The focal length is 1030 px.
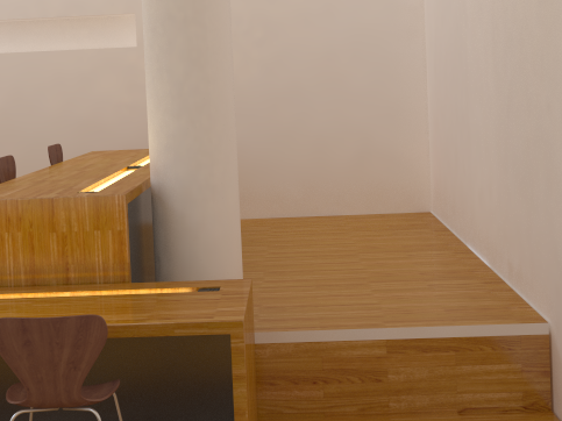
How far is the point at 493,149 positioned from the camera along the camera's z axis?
5440 mm

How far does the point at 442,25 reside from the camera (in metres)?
6.98

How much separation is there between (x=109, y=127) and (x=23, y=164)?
746 mm

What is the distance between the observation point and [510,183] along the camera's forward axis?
16.7 feet

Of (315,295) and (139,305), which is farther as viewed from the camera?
(315,295)

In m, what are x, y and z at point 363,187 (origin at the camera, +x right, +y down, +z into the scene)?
(0.64, -0.18, 8.04)

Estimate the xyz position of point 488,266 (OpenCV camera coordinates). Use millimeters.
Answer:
(1126, 303, 5718)

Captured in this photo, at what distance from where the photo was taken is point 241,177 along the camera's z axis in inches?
317

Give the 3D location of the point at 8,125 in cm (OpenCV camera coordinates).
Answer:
(-214, -67, 801)

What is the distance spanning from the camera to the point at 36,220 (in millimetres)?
4408

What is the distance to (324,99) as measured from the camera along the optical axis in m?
7.96

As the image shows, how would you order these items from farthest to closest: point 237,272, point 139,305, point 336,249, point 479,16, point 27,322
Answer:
point 336,249 → point 479,16 → point 237,272 → point 139,305 → point 27,322

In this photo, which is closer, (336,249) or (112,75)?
(336,249)

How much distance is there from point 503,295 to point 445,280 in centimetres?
46

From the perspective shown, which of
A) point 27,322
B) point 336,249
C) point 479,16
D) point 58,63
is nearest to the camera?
point 27,322

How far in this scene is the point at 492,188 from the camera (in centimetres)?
553

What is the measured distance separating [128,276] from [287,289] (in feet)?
3.71

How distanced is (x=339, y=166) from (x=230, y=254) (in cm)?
321

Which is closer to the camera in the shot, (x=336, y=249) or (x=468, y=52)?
(x=468, y=52)

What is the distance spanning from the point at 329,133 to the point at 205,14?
132 inches

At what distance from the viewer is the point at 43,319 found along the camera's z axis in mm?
3397

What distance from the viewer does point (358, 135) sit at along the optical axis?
7995 mm

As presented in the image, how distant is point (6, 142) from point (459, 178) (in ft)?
11.8
